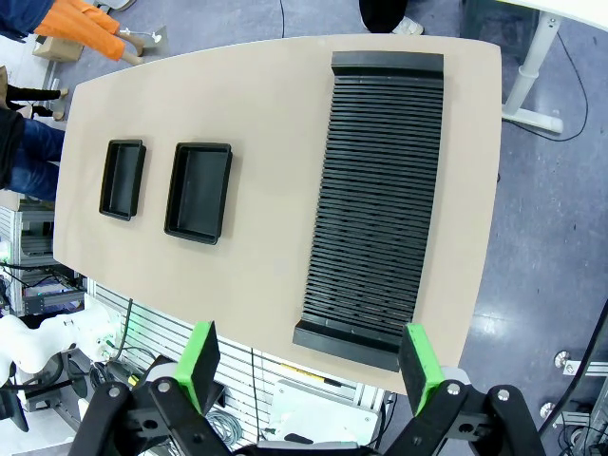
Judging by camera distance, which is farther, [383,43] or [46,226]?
[46,226]

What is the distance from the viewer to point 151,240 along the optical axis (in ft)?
2.379

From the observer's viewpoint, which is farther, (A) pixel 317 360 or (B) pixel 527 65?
(B) pixel 527 65

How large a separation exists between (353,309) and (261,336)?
197 mm

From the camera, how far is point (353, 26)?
1.401 meters

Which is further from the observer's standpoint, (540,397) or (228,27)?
(228,27)

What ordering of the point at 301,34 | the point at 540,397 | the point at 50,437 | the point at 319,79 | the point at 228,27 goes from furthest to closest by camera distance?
the point at 50,437 > the point at 228,27 > the point at 301,34 > the point at 540,397 > the point at 319,79

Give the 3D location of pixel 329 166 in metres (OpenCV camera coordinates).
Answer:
(0.041, -0.113, 0.534)

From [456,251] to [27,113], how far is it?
2095 millimetres

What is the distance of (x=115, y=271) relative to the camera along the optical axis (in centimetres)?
78.6

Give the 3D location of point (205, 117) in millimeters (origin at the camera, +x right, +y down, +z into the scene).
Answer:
(-203, -249, 657)

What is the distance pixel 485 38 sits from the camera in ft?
3.810

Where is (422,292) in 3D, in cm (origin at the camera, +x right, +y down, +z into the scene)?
(18.3, 8.4, 49.8)

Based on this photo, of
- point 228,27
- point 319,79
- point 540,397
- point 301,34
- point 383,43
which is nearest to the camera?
point 383,43

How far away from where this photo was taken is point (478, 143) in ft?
1.508

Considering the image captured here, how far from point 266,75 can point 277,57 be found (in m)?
0.042

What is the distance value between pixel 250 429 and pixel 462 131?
844 millimetres

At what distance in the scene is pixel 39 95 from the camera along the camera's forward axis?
2.180m

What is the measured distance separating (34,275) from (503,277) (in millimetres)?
2677

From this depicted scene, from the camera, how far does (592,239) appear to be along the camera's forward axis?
1.046 m

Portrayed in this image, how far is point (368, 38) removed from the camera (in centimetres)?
51.8

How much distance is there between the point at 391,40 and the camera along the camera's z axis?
19.76 inches

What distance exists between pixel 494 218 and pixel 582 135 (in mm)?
577
